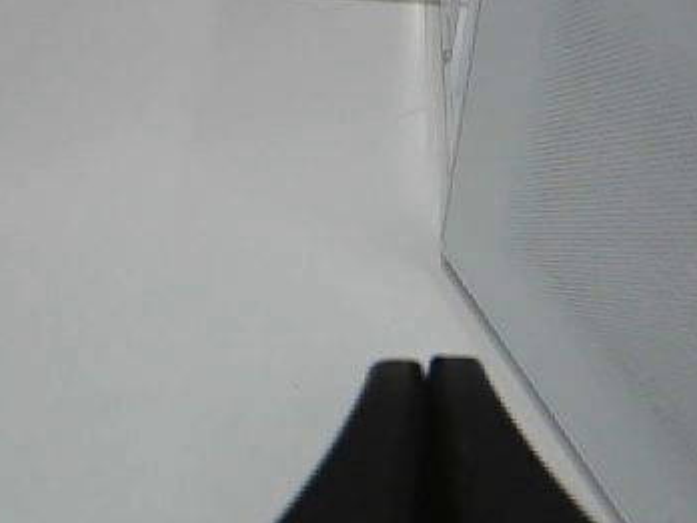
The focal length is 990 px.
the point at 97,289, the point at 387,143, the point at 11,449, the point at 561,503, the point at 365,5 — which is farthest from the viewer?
the point at 365,5

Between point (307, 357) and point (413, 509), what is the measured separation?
0.352m

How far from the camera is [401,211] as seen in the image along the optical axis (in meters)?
0.497

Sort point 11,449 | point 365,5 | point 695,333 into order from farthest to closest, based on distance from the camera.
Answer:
point 365,5 → point 11,449 → point 695,333

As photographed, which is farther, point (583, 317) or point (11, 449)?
point (11, 449)

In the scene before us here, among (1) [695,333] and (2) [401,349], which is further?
(2) [401,349]

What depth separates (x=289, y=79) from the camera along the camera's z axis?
22.18 inches

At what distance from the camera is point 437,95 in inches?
21.81

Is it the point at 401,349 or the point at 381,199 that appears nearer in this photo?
the point at 401,349

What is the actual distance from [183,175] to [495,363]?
0.190 meters

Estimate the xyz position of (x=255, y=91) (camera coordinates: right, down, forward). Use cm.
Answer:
(-5.3, -9.6, 55.7)

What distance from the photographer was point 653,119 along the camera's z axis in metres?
0.297

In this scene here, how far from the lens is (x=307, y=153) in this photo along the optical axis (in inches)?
20.68

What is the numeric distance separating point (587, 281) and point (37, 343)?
0.791 feet

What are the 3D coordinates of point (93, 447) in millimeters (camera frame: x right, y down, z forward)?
(-101, 74, 416)

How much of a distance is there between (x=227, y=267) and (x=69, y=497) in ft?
0.409

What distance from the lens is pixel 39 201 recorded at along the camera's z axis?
50.4 centimetres

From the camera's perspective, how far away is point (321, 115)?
545 mm

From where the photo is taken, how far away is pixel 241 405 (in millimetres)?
427

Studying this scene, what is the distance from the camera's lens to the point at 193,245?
484 mm

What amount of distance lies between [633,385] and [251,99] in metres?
0.287

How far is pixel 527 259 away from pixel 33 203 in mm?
252

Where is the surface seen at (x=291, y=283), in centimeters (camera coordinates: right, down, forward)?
(-2.7, 1.0, 46.9)
